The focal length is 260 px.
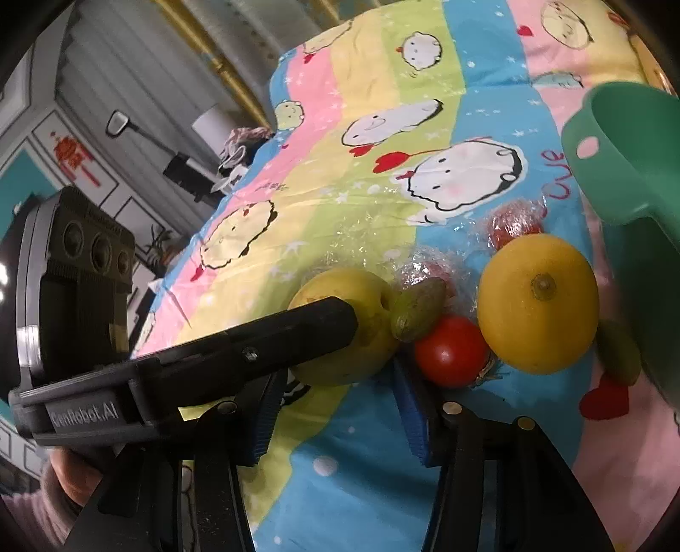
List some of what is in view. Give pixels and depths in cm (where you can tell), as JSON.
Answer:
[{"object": "small green fruit", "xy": [418, 309], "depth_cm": 9.5}, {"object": "red tomato", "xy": [450, 350], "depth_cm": 9.2}, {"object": "pear", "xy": [365, 298], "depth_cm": 10.6}, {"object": "yellow lemon", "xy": [537, 303], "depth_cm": 6.0}, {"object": "bowl", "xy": [616, 203]}]

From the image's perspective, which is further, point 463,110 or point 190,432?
point 463,110

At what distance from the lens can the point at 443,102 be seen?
0.941 feet

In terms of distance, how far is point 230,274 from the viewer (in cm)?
28.5

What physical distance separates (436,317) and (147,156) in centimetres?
210.1

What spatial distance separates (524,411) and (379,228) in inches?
6.13

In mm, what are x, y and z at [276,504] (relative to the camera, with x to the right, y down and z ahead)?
(-33, 114, 102)

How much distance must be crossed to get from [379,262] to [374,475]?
0.129 metres

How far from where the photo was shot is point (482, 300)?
8.2 centimetres

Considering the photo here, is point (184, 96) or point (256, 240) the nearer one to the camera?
point (256, 240)

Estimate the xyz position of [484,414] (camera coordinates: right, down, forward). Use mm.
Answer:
(62, 52, 89)

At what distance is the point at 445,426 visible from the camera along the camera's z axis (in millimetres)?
68

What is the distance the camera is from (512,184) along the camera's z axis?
0.147m

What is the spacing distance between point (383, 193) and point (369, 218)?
0.032m

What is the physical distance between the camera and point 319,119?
1.547ft

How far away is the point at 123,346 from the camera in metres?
0.111

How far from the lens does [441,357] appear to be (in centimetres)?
9.3
